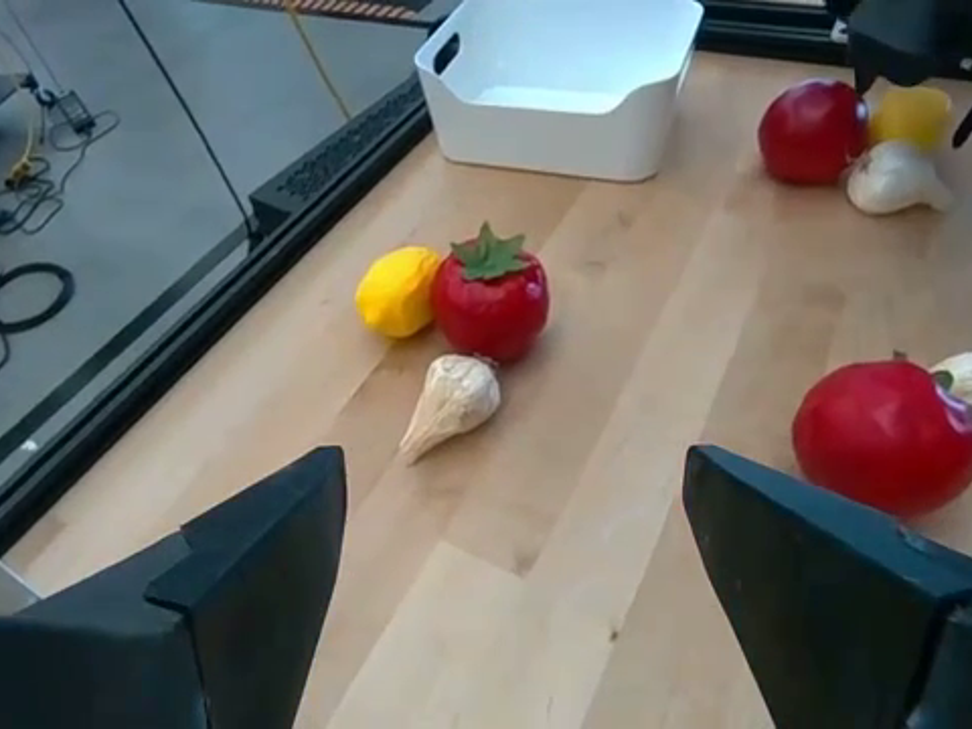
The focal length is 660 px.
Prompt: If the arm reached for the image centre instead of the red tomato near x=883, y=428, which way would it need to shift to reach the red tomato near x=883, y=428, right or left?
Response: right

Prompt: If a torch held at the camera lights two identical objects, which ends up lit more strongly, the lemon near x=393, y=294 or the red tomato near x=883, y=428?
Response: the red tomato

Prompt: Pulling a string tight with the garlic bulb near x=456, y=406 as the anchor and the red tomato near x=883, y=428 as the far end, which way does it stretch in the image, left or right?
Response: right

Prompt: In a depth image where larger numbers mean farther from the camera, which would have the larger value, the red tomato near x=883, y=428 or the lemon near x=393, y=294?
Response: the lemon

